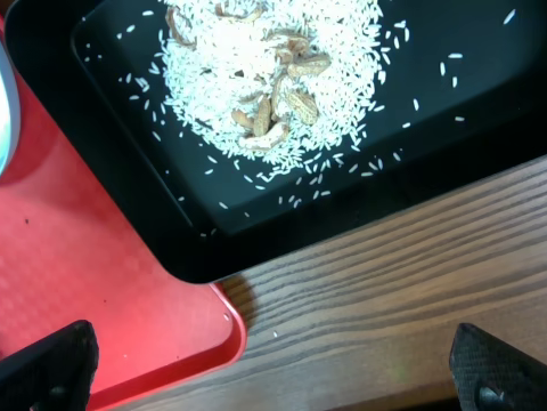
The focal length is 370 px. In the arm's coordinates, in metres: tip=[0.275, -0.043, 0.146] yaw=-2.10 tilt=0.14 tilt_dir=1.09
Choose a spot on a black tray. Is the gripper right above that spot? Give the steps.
Black tray: at (529, 118)
Spot straight below the gripper: (309, 157)
Offset right in the image ≈ 0.119 m
Offset up in the image ≈ 0.030 m
Image right, in the arm's axes = (cos(yaw), sin(yaw)) = (cos(-2.10), sin(-2.10)) = (-0.505, -0.863)
Image up, in the arm's axes = (-sin(yaw), cos(yaw)) = (0.863, -0.505)
Move = offset right × image right + offset up × image up = 0.119 × (-0.505, -0.863) + 0.030 × (0.863, -0.505) = (-0.034, -0.118) m
Target = tip + move = (0.275, -0.043) + (-0.034, -0.118) = (0.241, -0.161) m
Length of the move = √((-0.034)² + (-0.118)²) = 0.123 m
Lined up (within 0.02 m)? 0.123 ≥ 0.02, so no
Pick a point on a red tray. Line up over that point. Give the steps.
Red tray: at (34, 260)
Spot straight below the gripper: (309, 157)
Offset right in the image ≈ -0.230 m
Offset up in the image ≈ -0.106 m
Image right, in the arm's axes = (cos(yaw), sin(yaw)) = (cos(-2.10), sin(-2.10)) = (-0.505, -0.863)
Image up, in the arm's axes = (-sin(yaw), cos(yaw)) = (0.863, -0.505)
Move = offset right × image right + offset up × image up = -0.230 × (-0.505, -0.863) + (-0.106) × (0.863, -0.505) = (0.025, 0.252) m
Target = tip + move = (0.275, -0.043) + (0.025, 0.252) = (0.300, 0.209) m
Length of the move = √(0.025² + 0.252²) = 0.253 m
Lined up to begin with (within 0.02 m)? 0.253 ≥ 0.02, so no
